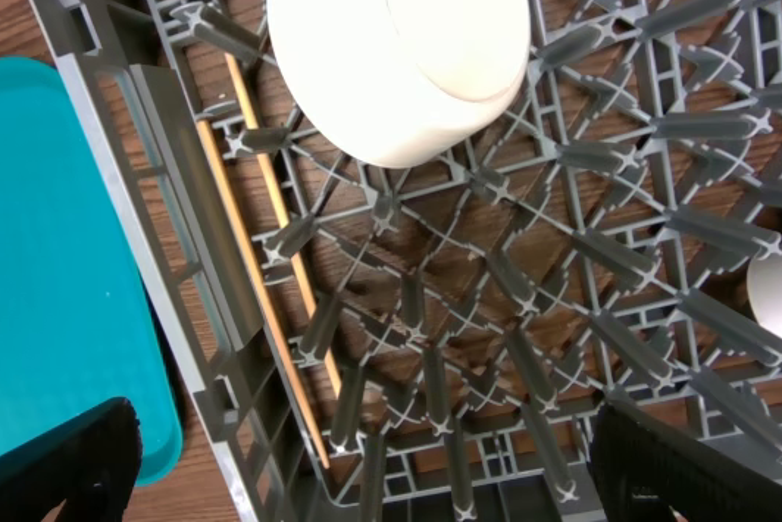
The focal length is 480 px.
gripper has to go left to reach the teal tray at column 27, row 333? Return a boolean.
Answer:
true
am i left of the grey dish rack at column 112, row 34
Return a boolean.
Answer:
false
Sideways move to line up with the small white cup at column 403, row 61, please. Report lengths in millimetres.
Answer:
right: 13 millimetres
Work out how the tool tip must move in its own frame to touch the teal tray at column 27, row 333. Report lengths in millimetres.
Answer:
left: 250 millimetres, down: 125 millimetres, forward: 219 millimetres
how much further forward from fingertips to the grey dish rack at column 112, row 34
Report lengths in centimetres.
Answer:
18 centimetres
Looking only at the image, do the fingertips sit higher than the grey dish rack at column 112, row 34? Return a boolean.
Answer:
false
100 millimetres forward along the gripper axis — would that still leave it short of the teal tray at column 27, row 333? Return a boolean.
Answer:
true
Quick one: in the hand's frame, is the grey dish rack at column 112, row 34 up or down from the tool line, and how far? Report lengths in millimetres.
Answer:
up: 73 millimetres
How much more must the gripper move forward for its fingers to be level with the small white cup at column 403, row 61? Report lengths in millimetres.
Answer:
114 millimetres
